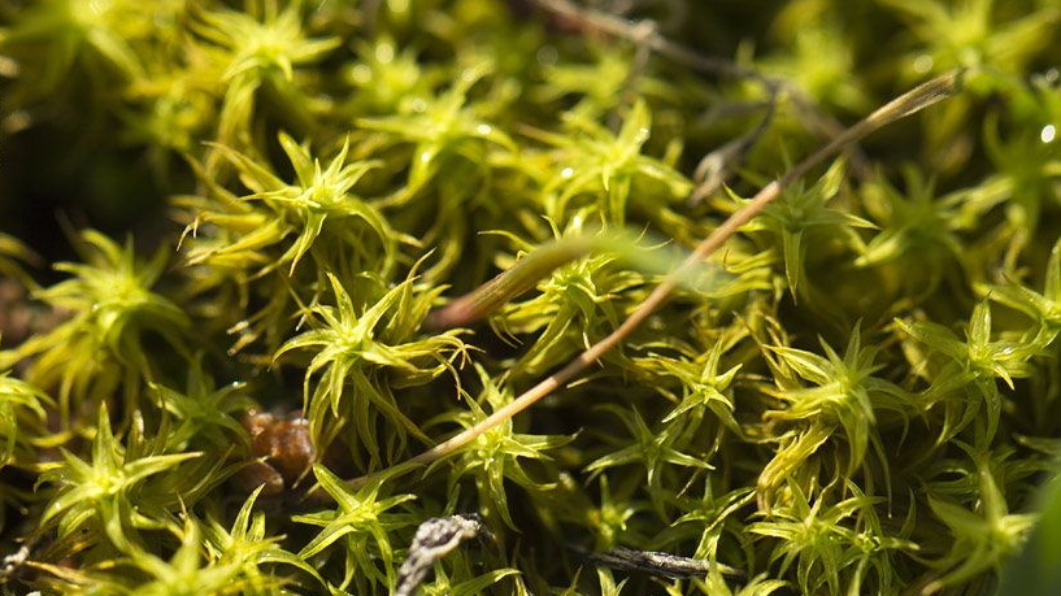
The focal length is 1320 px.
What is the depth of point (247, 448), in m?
0.064
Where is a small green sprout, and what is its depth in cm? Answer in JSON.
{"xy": [370, 362], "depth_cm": 6.3}
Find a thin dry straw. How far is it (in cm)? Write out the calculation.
Position in the image: (705, 252)
Edge pixels: (413, 464), (961, 68)
Size in the image = sqrt((961 - 413)**2 + (464 - 68)**2) = 676 px
True size ~ 3.3 cm
Distance = focal length * true size / size in the image = 1320 * 3.3 / 676 = 6.4 cm
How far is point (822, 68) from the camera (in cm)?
7.9
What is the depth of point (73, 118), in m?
0.080
